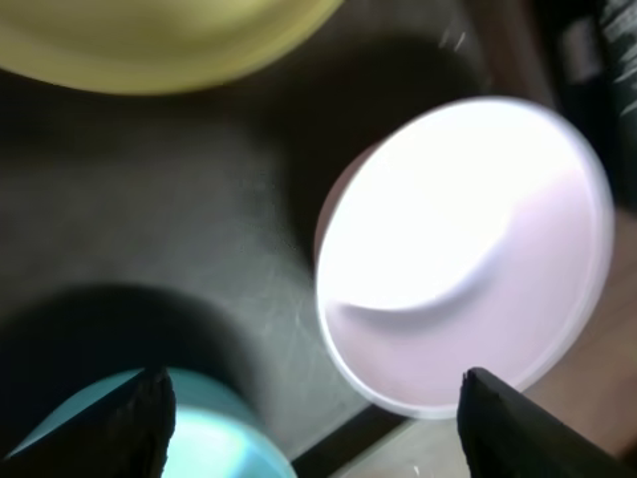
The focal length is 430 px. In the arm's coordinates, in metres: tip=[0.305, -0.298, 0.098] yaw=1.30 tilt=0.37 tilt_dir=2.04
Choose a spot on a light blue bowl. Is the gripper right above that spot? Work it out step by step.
Light blue bowl: pixel (220, 449)
Going straight down, the gripper lands at: (246, 271)
Gap right in the image ~ -0.014 m
Gap up in the image ~ -0.087 m
Image right, in the arm's axes = (cos(yaw), sin(yaw)) = (cos(1.30), sin(1.30)) = (0.267, 0.964)
Image up, in the arm's axes = (-sin(yaw), cos(yaw)) = (-0.964, 0.267)
Move = gap right * image right + gap up * image up = -0.014 * (0.267, 0.964) + (-0.087) * (-0.964, 0.267) = (0.080, -0.037) m
Goal = tip + move = (0.305, -0.298) + (0.080, -0.037) = (0.385, -0.335) m
Length of the move = sqrt(0.080**2 + (-0.037)**2) = 0.088 m
Lined up (within 0.02 m)? 0.088 >= 0.02, so no
